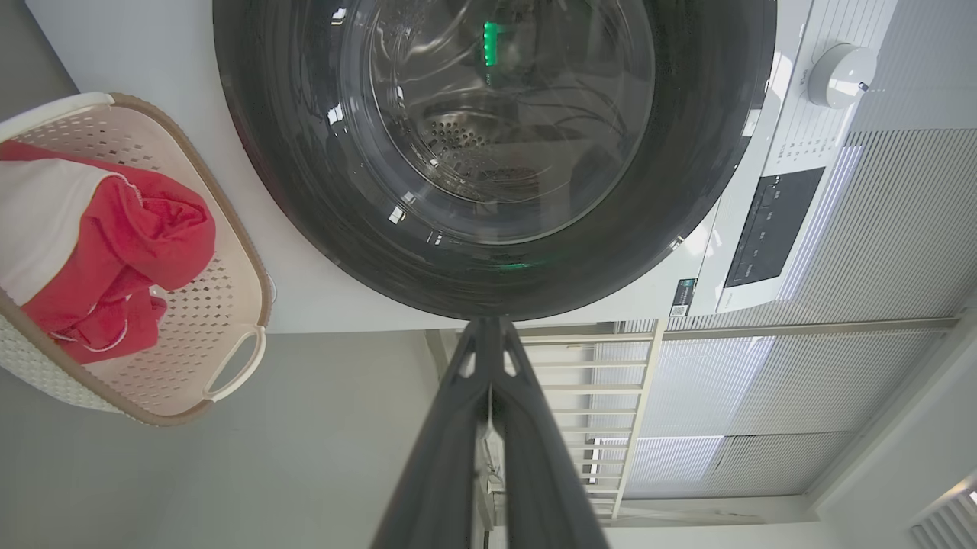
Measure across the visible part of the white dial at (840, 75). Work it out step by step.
Physical size: about 5.7 cm
Edges: (812, 69), (867, 81)
Apparent size = sqrt((867 - 812)^2 + (81 - 69)^2) = 56 px
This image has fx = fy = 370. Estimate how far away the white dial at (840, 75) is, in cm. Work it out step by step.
Depth = focal length * physical size / apparent size = 370 * 5.7 / 56 = 37.7 cm
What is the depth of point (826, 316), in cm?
159.5
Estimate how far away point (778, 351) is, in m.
1.780
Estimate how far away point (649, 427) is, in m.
2.275
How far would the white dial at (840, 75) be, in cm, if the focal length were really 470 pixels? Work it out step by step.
Depth = focal length * physical size / apparent size = 470 * 5.7 / 56 = 47.8 cm
